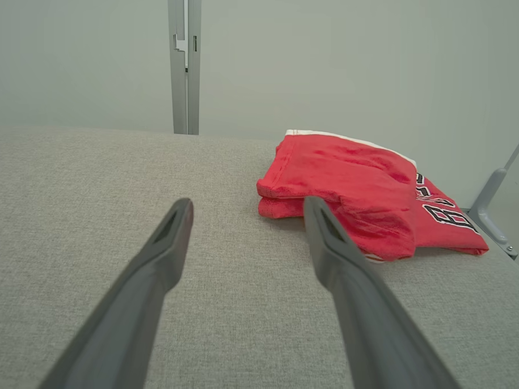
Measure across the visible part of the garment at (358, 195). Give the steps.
Real size ≈ 25.9 cm
Opposite edges: (273, 161), (488, 247)
Size in pixels = √((488 − 273)² + (247 − 161)²) = 232 px
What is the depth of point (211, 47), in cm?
64.1
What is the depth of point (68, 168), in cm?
35.0
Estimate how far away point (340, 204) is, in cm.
24.5
